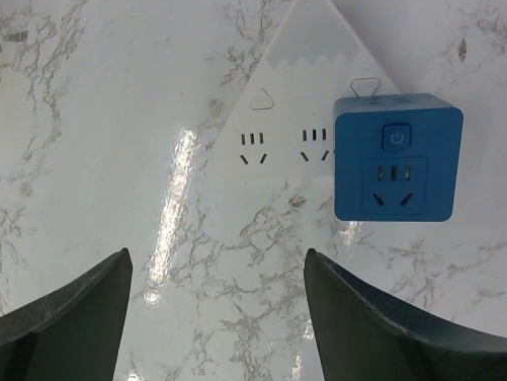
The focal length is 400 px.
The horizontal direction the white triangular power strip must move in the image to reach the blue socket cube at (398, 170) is right.
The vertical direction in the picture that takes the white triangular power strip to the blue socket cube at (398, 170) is down.
